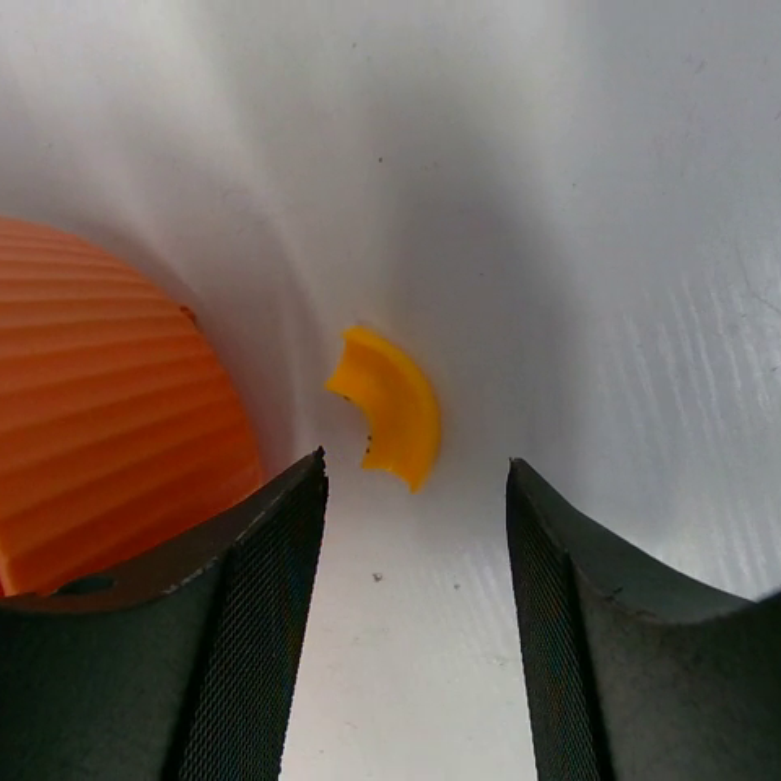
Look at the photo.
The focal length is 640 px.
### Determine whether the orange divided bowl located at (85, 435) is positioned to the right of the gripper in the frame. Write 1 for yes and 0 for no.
0

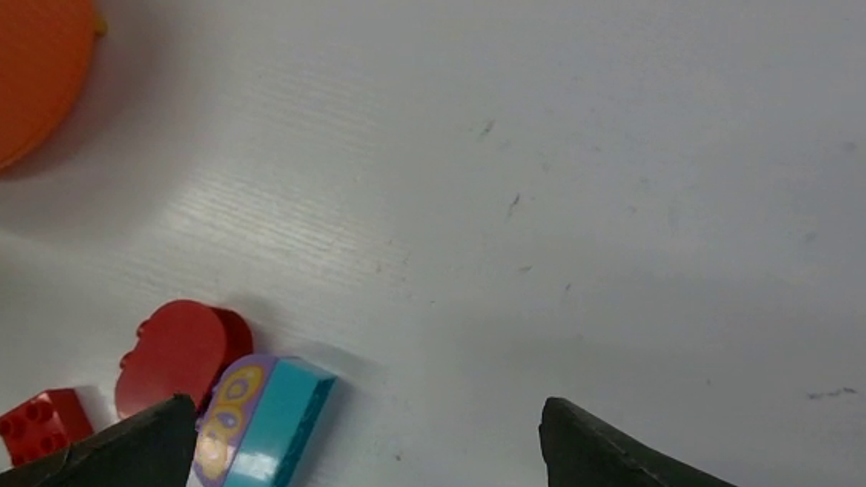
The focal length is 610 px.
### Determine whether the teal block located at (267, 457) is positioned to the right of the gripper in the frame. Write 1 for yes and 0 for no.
0

